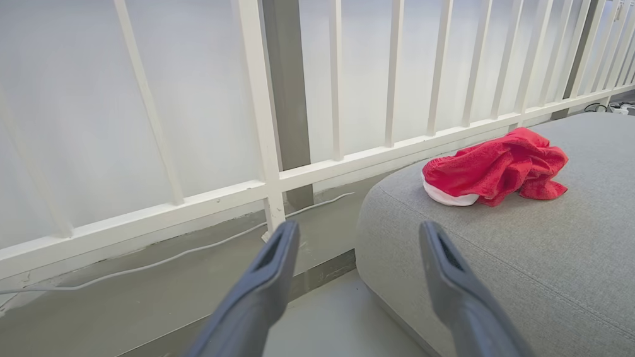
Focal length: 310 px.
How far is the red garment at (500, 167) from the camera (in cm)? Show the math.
True size ≈ 20.6 cm
Edge pixels: (424, 177), (567, 159)
Size in pixels = √((567 − 424)² + (177 − 159)²) = 144 px
Depth = focal length × true size / size in pixels = 310 × 20.6 / 144 = 44.3 cm
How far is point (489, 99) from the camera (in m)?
1.252
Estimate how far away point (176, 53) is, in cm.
73.4
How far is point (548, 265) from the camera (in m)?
0.380
